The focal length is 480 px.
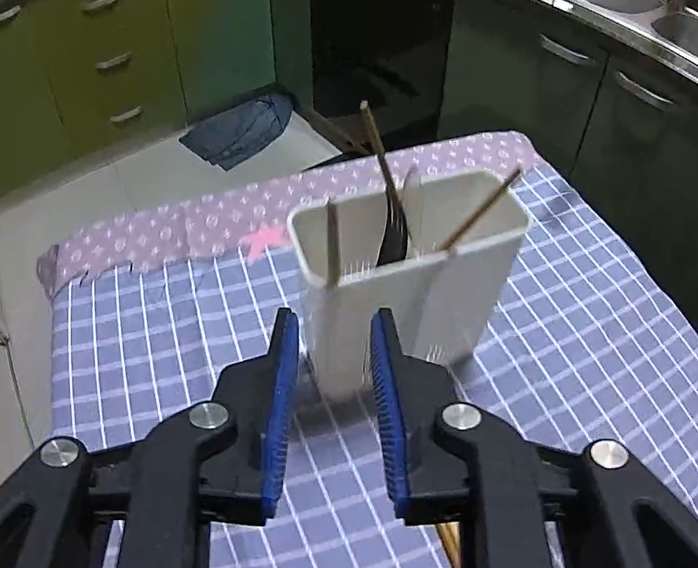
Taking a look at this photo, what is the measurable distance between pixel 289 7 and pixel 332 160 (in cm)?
58.6

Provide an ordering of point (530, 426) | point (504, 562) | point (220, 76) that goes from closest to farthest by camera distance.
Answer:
point (504, 562)
point (530, 426)
point (220, 76)

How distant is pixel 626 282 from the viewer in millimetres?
451

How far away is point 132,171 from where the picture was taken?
1.657 meters

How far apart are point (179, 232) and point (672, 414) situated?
521 mm

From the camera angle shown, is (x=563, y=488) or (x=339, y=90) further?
(x=339, y=90)

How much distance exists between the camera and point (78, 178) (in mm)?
1624

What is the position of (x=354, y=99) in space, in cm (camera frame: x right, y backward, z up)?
(1.9, -150.3, 60.0)

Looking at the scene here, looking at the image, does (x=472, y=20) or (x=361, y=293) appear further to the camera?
(x=472, y=20)

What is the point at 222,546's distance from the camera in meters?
0.304

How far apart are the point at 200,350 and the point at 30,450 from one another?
0.984 meters

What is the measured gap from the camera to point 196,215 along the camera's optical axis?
1.659 feet

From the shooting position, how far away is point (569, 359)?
1.316 feet

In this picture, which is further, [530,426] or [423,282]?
[530,426]

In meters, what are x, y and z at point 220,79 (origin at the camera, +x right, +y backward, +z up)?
(-0.502, -1.714, 0.783)

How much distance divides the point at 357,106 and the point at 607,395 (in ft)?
4.402

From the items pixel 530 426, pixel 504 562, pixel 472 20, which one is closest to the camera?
pixel 504 562

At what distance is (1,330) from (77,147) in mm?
752

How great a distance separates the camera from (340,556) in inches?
11.99

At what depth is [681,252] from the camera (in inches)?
31.32

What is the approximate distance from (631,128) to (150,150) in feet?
5.406

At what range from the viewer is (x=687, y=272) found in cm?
80.4

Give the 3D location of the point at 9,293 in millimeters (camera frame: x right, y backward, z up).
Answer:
(-1084, -1285, -75)
